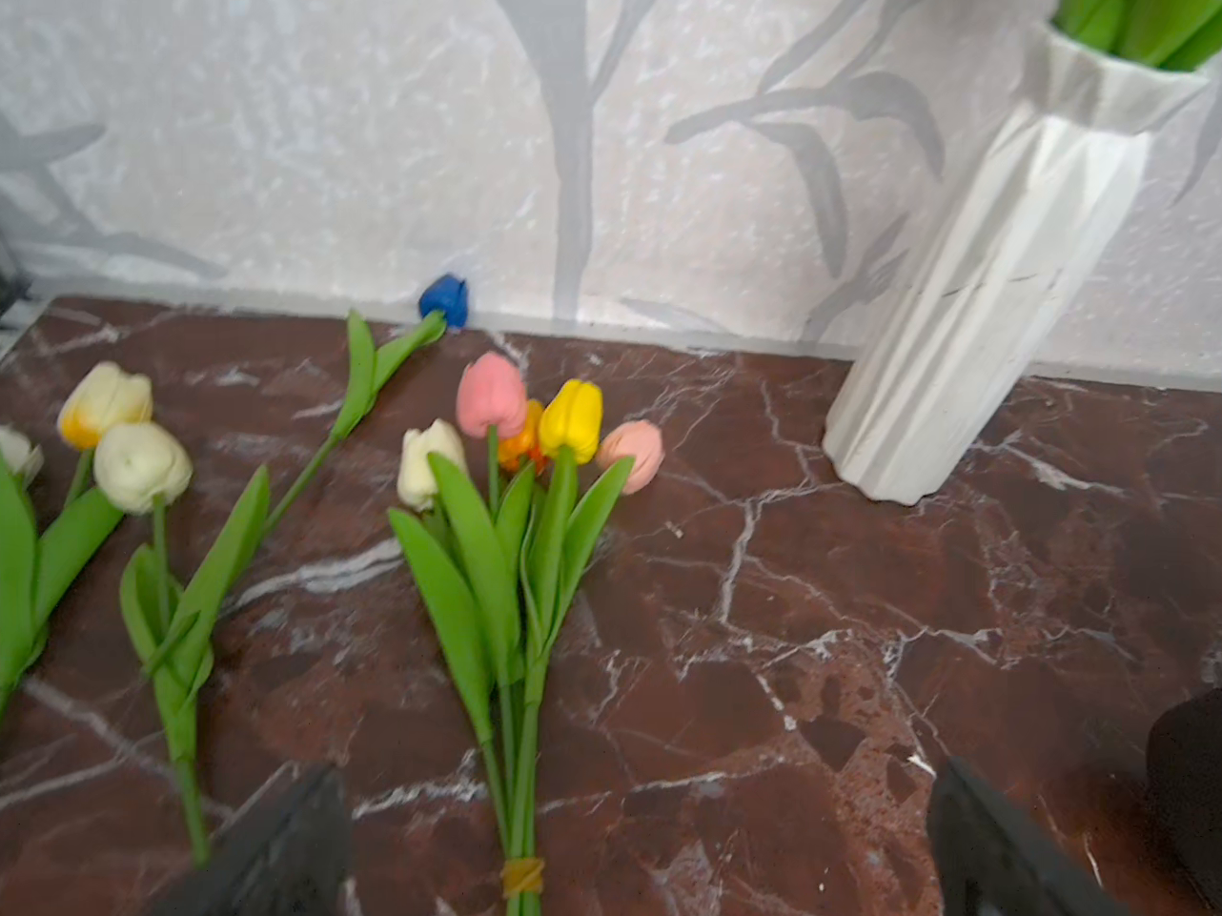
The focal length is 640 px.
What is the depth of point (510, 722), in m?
0.272
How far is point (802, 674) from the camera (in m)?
0.326
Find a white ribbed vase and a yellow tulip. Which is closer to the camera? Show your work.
White ribbed vase: pixel (1045, 199), depth ≈ 27.7 cm
Yellow tulip: pixel (575, 414), depth ≈ 34.5 cm
Depths: 27.7 < 34.5
Closer: white ribbed vase
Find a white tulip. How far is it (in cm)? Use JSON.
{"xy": [441, 437], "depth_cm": 34.4}
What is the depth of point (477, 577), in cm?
29.7
